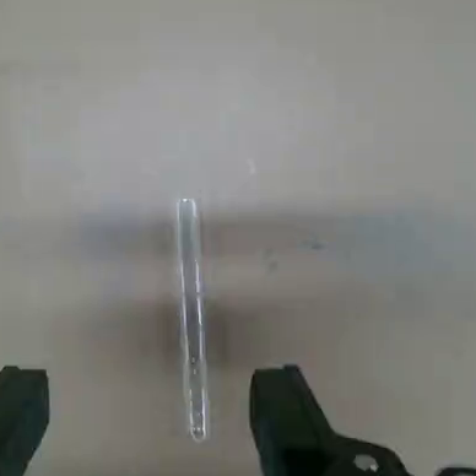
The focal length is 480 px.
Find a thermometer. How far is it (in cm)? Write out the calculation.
Pixel: (191, 318)
Opposite edges: (186, 199), (198, 440)
Size in the image = √((198 - 186)² + (440 - 199)²) = 241 px
Real size ≈ 18.3 cm
Depth = focal length · real size / size in the image = 480 · 18.3 / 241 = 36.4 cm
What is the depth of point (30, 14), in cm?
33.4
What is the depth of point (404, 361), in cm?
34.9
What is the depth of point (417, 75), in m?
0.331
